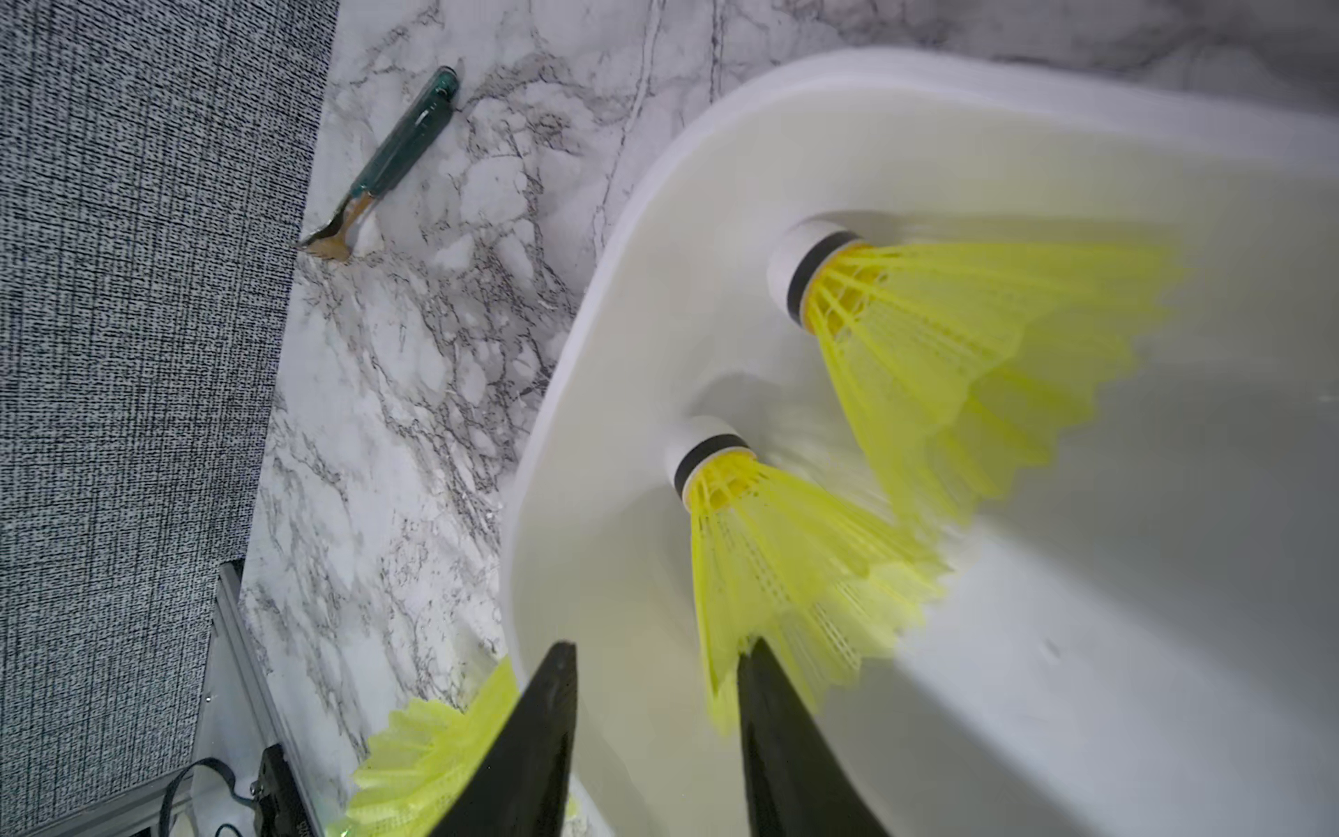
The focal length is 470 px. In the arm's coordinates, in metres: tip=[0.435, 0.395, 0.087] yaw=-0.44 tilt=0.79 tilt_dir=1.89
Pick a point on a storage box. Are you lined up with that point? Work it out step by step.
Storage box: at (580, 363)
Where the gripper would land if lowered vertically: (778, 590)
Offset right in the image ≈ -0.029 m
Offset up in the image ≈ 0.064 m
Image right, in the arm's axes = (cos(yaw), sin(yaw)) = (cos(-0.44), sin(-0.44)) = (0.905, -0.426)
Image up, in the arm's axes = (-sin(yaw), cos(yaw)) = (0.426, 0.905)
Move = offset right · image right + offset up · image up = -0.029 · (0.905, -0.426) + 0.064 · (0.426, 0.905) = (0.001, 0.070) m
Goal = tip + move = (0.435, 0.395) + (0.001, 0.070) = (0.436, 0.465) m
Length of the move = √(0.001² + 0.070²) = 0.070 m
Lined up (within 0.02 m)? 0.070 ≥ 0.02, so no
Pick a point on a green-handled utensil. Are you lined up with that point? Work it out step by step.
Green-handled utensil: at (405, 146)
Where the gripper would land if lowered vertically: (778, 590)
Offset right in the image ≈ -0.225 m
Offset up in the image ≈ 0.212 m
Image right, in the arm's axes = (cos(yaw), sin(yaw)) = (cos(-0.44), sin(-0.44)) = (0.905, -0.426)
Image up, in the arm's axes = (-sin(yaw), cos(yaw)) = (0.426, 0.905)
Move = offset right · image right + offset up · image up = -0.225 · (0.905, -0.426) + 0.212 · (0.426, 0.905) = (-0.113, 0.288) m
Goal = tip + move = (0.435, 0.395) + (-0.113, 0.288) = (0.322, 0.683) m
Length of the move = √((-0.113)² + 0.288²) = 0.309 m
Lined up (within 0.02 m)? 0.309 ≥ 0.02, so no
